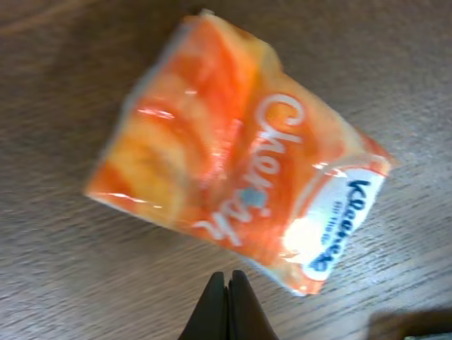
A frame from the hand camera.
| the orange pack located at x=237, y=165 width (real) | 46 millimeters. |
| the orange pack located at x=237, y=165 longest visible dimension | 70 millimeters. |
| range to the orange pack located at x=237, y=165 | 78 millimeters. |
